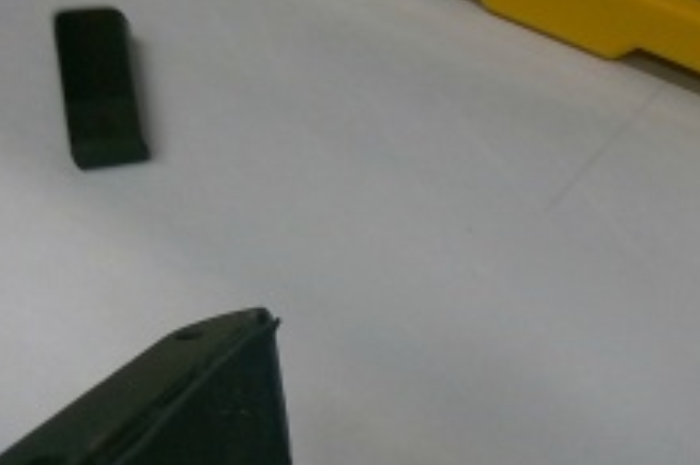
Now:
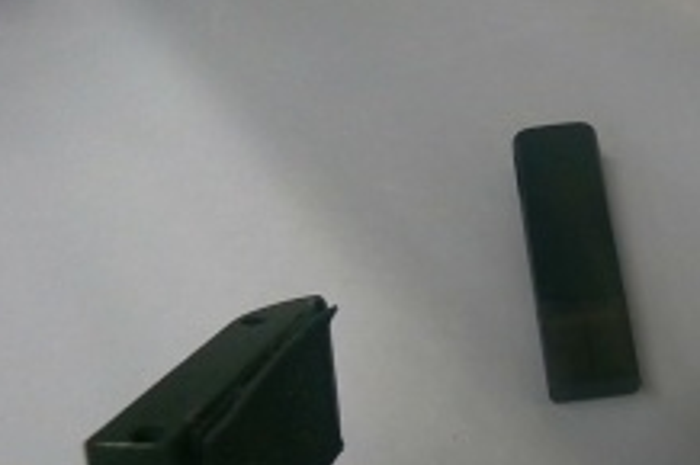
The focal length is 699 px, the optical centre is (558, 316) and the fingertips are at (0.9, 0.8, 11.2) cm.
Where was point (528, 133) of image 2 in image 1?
[65, 16]
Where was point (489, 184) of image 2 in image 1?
[33, 54]
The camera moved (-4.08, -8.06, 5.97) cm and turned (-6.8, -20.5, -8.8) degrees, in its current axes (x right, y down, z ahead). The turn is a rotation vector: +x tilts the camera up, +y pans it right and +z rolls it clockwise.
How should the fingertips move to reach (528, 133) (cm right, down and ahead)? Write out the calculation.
In image 1: (65, 16)
Lens distortion: small
Without the rotation = (65, 16) rotated by (6.8, 20.5, 8.8) degrees = (406, -81)
Disparity in y = -81 - 133 = -214 px
Pixels from centre = -81 - 316 = -397 px
Depth = (focal length * move down - pixels from centre * move ahead) / disparity = (699 * (-8.06) - (-397) * 5.97) / (-214) = (-5633.94 - (-2370.09)) / (-214) = -3263.85 / (-214) = 15.3 cm
Right of the camera = (x - centre x) * depth / focal length = (528 - 558) * 15.3 / 699 = -0.7 cm
Down from the camera = (y - centre y) * depth / focal length = (133 - 316) * 15.3 / 699 = -4.0 cm
Offset = (right, down, depth) - fingertips = (-0.7, -4.0, 15.3) - (0.9, 0.8, 11.2) = (-1.6, -4.8, 4.1) cm
Is that point where the fingertips would close? no
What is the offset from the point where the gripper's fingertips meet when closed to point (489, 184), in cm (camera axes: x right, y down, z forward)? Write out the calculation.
In image 1: (33, 54)
Lens distortion: small
Without the rotation = (33, 54) rotated by (6.8, 20.5, 8.8) degrees = (379, -45)
Disparity in y = -45 - 184 = -229 px
Pixels from centre = -45 - 316 = -361 px
Depth = (focal length * move down - pixels from centre * move ahead) / disparity = (699 * (-8.06) - (-361) * 5.97) / (-229) = (-5633.94 - (-2155.17)) / (-229) = -3478.77 / (-229) = 15.2 cm
Right of the camera = (x - centre x) * depth / focal length = (489 - 558) * 15.2 / 699 = -1.5 cm
Down from the camera = (y - centre y) * depth / focal length = (184 - 316) * 15.2 / 699 = -2.9 cm
Offset = (right, down, depth) - fingertips = (-1.5, -2.9, 15.2) - (0.9, 0.8, 11.2) = (-2.4, -3.7, 4.0) cm
Is that point where the fingertips would close? no
